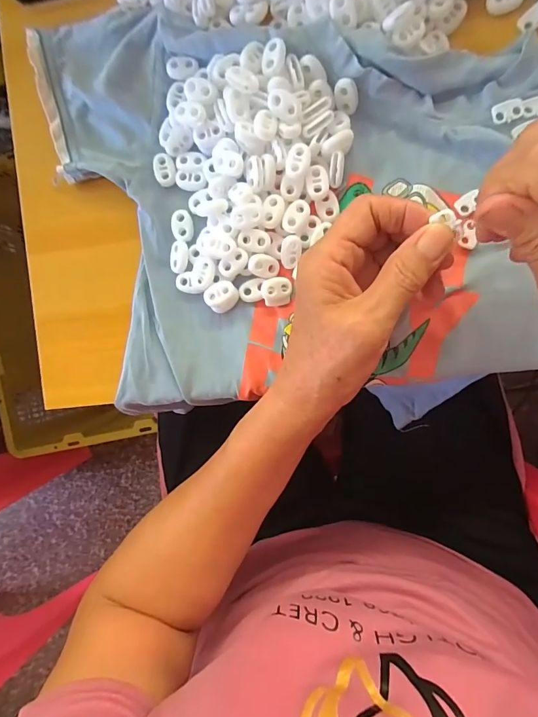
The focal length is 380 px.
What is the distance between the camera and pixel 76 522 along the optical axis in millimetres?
863

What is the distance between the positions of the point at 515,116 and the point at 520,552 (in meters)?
0.35

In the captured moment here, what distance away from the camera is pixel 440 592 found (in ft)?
0.93

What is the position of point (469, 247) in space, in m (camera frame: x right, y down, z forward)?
(0.134, -0.074, 0.253)

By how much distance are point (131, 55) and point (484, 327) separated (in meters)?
0.31

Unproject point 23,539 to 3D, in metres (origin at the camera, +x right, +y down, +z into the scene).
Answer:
(-0.562, 0.415, 0.873)

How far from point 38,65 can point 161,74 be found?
0.09 metres

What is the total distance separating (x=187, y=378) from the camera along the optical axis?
27.9 centimetres

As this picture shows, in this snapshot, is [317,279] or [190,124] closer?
[317,279]

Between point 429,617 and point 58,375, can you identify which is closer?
point 429,617

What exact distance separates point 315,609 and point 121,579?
0.14 m

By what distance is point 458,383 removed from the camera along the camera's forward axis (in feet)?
1.19

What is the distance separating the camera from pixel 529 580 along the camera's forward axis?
348mm

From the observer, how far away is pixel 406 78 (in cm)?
24.1

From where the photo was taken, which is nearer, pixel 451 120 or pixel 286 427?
pixel 286 427

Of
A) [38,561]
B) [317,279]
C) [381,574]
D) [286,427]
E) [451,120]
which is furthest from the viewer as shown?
[38,561]

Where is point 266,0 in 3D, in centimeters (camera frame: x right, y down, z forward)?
(-0.2, -24.1, 25.6)

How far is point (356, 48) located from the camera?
0.23 metres

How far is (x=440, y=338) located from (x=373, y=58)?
181mm

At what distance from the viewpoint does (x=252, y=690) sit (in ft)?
0.64

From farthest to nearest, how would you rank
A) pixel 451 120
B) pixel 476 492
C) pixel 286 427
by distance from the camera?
pixel 476 492
pixel 451 120
pixel 286 427

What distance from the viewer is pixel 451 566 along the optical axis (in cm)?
32.3

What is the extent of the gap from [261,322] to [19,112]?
249 millimetres
